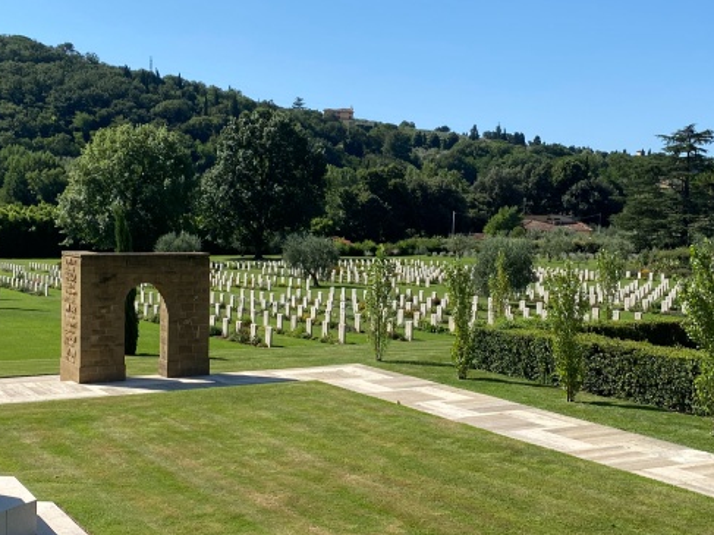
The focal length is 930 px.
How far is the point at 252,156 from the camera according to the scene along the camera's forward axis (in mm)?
64416

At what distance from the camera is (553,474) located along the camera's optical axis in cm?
1098

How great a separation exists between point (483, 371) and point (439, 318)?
30.8ft

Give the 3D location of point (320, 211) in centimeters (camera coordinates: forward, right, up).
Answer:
(6905, -265, 411)

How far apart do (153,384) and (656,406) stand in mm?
9054

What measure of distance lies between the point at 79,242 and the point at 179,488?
59.3 meters

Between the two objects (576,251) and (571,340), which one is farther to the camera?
(576,251)

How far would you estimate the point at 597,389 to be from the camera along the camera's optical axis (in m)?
16.7

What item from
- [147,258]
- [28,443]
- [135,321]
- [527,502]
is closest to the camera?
[527,502]

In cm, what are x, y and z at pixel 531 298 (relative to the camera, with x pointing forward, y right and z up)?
(3353, 638, -113)

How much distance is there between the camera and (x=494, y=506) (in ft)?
31.7

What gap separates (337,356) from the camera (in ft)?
70.2

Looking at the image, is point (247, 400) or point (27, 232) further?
point (27, 232)

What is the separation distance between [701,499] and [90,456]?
7.42 m

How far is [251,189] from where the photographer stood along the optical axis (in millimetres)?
64749

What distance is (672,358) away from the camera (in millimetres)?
15274

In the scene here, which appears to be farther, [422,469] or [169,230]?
[169,230]

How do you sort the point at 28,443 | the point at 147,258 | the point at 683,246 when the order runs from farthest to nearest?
1. the point at 683,246
2. the point at 147,258
3. the point at 28,443

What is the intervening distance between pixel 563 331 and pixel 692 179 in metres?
50.3

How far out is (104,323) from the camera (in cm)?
1742

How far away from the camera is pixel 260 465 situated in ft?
37.8

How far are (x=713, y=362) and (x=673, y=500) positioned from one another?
13.2ft

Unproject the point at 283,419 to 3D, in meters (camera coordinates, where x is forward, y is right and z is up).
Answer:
(14.20, -1.10, -2.33)
